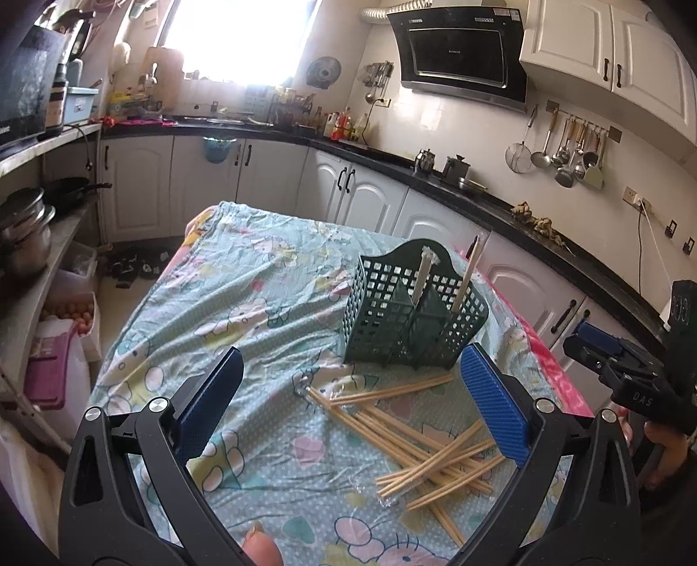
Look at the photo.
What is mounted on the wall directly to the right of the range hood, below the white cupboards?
A rack of hanging kitchen utensils

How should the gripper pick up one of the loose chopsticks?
Close the jaws gently across the middle of a single chopstick and lift it slowly so the others aren't dragged along.

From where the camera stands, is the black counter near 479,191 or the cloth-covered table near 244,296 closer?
The cloth-covered table.

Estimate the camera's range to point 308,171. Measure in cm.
155.5 centimetres.

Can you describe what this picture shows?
A gripper with blue pads is held over a cloth-covered table in a kitchen, with chopsticks and a green utensil holder on the cloth and white cabinets around the room.

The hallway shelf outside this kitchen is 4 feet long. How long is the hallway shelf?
The hallway shelf is 4 feet long.

